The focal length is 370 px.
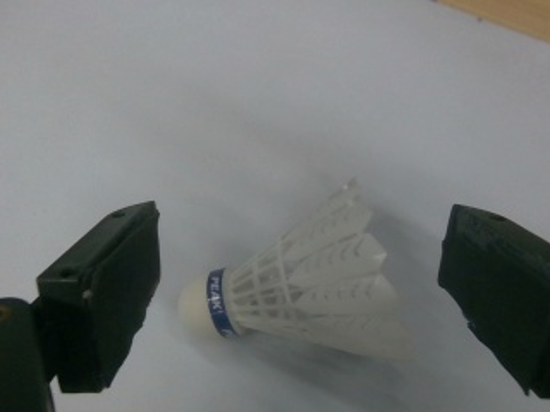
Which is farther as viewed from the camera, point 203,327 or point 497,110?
point 497,110

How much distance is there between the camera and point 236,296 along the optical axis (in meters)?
0.132

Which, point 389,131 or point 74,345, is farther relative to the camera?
point 389,131

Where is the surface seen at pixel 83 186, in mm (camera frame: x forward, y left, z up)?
(178, 93, 10)

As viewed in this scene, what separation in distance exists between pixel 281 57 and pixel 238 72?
0.026m

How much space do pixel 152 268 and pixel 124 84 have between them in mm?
147

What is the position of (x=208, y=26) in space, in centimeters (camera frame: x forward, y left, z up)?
(21.7, 3.9, 10.5)

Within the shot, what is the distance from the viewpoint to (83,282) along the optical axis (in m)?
0.063

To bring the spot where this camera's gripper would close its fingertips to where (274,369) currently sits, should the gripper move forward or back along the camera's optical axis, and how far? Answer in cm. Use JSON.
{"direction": "forward", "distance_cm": 3.7}

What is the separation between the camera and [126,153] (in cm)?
18.5

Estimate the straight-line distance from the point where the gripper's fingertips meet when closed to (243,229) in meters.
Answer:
0.062

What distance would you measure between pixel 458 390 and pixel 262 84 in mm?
168

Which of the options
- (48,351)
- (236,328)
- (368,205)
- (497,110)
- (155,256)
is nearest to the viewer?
(48,351)

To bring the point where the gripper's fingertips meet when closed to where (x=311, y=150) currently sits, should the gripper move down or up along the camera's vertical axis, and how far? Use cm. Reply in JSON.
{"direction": "up", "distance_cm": 3.4}

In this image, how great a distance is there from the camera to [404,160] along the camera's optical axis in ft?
0.612

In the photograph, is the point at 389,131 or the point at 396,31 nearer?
the point at 389,131

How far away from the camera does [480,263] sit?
0.275 ft

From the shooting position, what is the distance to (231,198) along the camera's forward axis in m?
0.177

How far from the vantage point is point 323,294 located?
0.378 ft

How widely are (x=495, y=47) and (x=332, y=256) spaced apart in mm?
181

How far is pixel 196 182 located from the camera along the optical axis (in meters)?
0.180

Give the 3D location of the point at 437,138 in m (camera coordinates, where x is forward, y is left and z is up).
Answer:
(0.191, -0.082, 0.034)

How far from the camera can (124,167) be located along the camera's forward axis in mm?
182

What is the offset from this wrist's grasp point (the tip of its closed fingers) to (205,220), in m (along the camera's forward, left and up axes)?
(0.060, 0.037, 0.000)

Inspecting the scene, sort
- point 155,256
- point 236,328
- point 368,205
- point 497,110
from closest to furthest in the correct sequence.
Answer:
point 155,256 < point 236,328 < point 368,205 < point 497,110

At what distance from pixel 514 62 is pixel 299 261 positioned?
182 millimetres

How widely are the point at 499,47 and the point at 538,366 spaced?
20.5 centimetres
